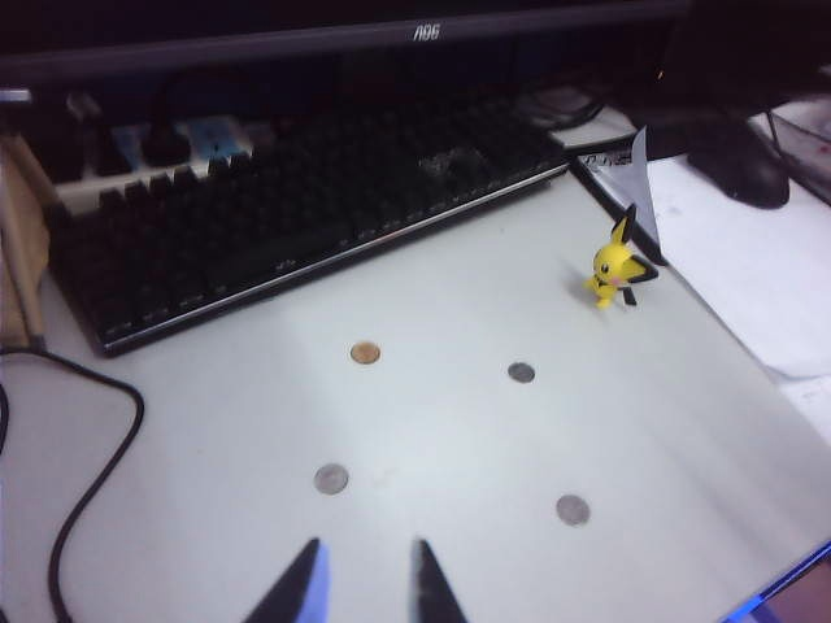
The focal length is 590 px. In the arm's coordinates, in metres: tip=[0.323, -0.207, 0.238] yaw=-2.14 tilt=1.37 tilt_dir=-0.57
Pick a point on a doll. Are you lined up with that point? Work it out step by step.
Doll: at (613, 268)
Spot straight below the gripper: below the image
Gap right in the image ≈ 0.151 m
Gap up in the image ≈ 0.313 m
Image right, in the arm's axes = (cos(yaw), sin(yaw)) = (cos(-2.14), sin(-2.14)) = (-0.539, -0.842)
Image up, in the arm's axes = (-sin(yaw), cos(yaw)) = (0.842, -0.539)
Move = gap right · image right + gap up · image up = 0.151 · (-0.539, -0.842) + 0.313 · (0.842, -0.539) = (0.182, -0.296) m
Target = tip + move = (0.323, -0.207) + (0.182, -0.296) = (0.505, -0.503) m
Length of the move = √(0.182² + (-0.296)²) = 0.347 m
Lined up (within 0.02 m)? 0.347 ≥ 0.02, so no
